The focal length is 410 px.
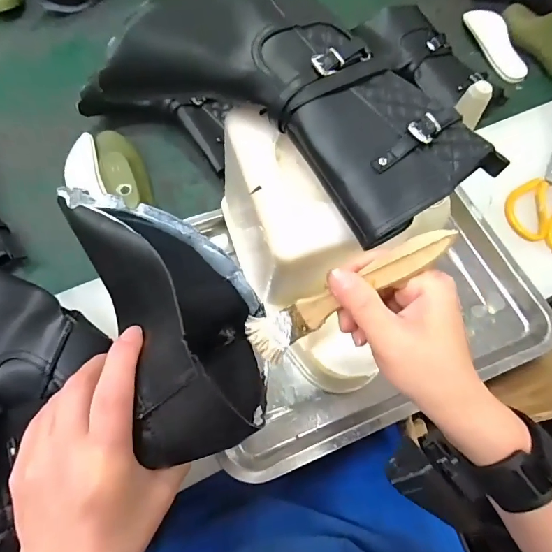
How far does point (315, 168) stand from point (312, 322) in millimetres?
116

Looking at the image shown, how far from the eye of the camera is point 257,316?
0.288m

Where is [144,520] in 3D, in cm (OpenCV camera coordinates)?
(-7.2, 13.3, 22.1)

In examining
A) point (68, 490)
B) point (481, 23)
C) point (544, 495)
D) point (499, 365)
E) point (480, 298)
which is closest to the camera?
point (68, 490)

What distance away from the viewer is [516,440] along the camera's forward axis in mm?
240

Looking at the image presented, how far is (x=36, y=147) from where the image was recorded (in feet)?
2.095

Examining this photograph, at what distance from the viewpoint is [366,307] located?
0.235 meters

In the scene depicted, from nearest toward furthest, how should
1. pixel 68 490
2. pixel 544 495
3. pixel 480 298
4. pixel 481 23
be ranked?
pixel 68 490 < pixel 544 495 < pixel 480 298 < pixel 481 23

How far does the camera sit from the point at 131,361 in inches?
8.19

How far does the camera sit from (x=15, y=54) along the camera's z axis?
27.05 inches

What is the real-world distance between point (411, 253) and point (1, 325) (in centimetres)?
33.8

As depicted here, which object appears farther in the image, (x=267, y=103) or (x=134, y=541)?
(x=267, y=103)

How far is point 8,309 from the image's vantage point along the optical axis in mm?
354

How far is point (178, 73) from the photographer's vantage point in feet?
0.992

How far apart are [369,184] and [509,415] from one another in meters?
0.171

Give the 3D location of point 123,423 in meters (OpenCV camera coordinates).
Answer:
(-0.077, 0.074, 0.205)

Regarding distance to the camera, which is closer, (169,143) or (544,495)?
(544,495)

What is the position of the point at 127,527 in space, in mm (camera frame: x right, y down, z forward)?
(-78, 132, 212)

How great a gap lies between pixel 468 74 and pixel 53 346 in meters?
0.698

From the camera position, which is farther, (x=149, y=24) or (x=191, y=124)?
(x=191, y=124)

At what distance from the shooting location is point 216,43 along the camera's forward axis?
0.987 feet

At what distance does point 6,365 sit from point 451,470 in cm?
34.4

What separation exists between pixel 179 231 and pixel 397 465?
0.215m
